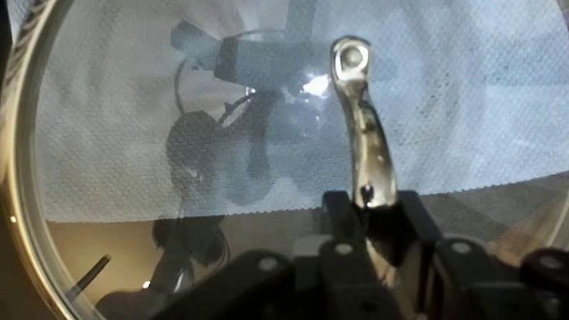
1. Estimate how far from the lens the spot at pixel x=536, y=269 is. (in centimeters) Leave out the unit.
12.0
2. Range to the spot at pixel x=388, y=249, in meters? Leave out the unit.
0.161
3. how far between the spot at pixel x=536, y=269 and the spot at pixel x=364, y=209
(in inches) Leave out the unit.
2.1
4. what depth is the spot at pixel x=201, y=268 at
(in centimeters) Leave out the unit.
31.9
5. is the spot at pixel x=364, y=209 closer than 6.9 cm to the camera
nope
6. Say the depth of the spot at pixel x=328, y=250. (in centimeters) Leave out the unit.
12.8
